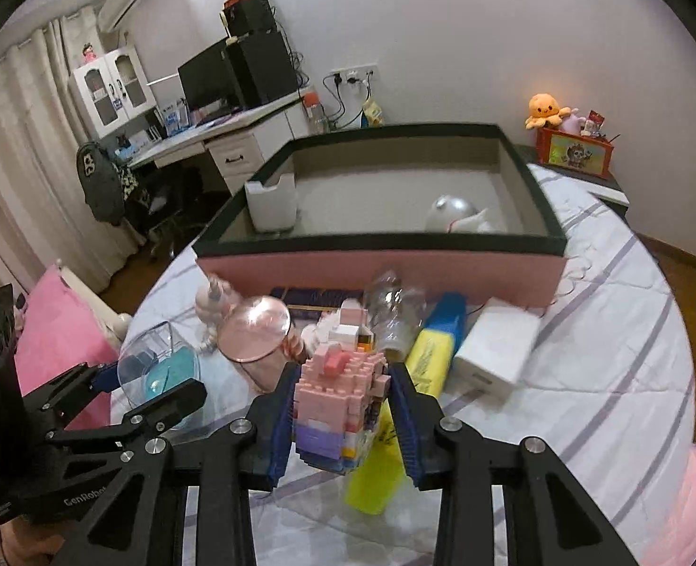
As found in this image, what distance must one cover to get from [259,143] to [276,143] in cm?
10.5

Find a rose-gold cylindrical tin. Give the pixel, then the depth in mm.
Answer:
(259, 338), 146 mm

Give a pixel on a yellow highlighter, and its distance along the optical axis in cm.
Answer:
[431,352], 14.4 cm

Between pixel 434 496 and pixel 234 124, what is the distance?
50.72 inches

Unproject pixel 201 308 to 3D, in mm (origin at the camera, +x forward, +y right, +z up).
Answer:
(209, -116, -19)

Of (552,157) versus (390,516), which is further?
(552,157)

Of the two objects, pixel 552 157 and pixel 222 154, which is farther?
pixel 222 154

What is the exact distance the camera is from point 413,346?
152 mm

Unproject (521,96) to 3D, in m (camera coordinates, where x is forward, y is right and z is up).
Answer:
(0.912, 0.756, 0.825)

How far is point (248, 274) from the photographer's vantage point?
22.5 centimetres

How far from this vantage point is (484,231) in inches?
6.04

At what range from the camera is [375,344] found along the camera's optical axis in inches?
6.16

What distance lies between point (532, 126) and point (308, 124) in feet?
3.45

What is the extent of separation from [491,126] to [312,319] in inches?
12.09

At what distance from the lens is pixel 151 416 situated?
0.11 meters

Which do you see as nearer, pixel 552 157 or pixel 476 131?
pixel 476 131

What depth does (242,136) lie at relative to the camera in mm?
1051

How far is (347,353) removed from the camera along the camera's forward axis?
98 millimetres

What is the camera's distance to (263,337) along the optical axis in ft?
0.48
